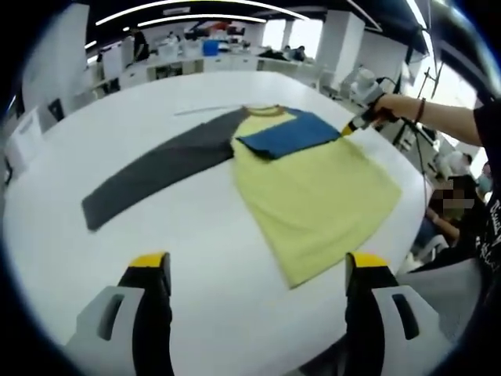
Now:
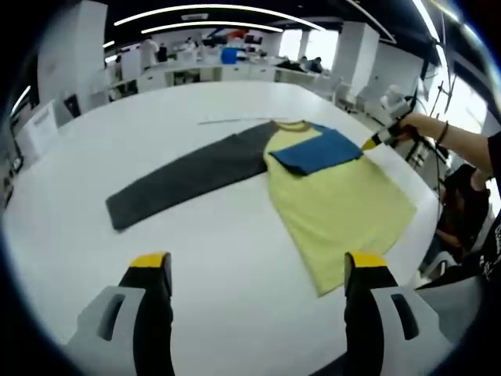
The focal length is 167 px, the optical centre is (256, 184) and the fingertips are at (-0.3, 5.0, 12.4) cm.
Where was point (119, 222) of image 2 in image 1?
[93, 222]
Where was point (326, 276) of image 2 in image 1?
[298, 266]
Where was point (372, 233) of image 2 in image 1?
[351, 221]
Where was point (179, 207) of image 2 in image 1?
[147, 201]
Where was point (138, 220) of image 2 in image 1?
[110, 218]
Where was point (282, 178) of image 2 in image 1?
[249, 164]
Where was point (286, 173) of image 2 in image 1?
[254, 158]
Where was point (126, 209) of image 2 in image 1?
[99, 208]
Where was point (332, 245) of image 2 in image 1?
[304, 234]
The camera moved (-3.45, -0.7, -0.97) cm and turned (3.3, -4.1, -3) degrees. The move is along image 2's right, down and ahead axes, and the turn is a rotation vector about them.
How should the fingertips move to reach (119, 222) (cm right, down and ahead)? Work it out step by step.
Match in image 1: (93, 222)
Lens distortion: too large to triangulate
Depth ≈ 18.8 cm
Right of the camera ≈ -21.3 cm
Down from the camera ≈ 5.9 cm
Offset = (right, down, depth) − fingertips = (-21.3, 5.9, 18.8) − (-0.3, 5.0, 12.4) = (-21.0, 0.9, 6.4) cm
Between the fingers? no
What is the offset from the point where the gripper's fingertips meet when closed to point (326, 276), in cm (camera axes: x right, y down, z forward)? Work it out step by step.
Match in image 1: (298, 266)
Lens distortion: too large to triangulate
Depth ≈ 17.9 cm
Right of the camera ≈ 9.1 cm
Down from the camera ≈ 11.9 cm
Offset = (right, down, depth) − fingertips = (9.1, 11.9, 17.9) − (-0.3, 5.0, 12.4) = (9.4, 6.9, 5.5) cm
Between the fingers? no
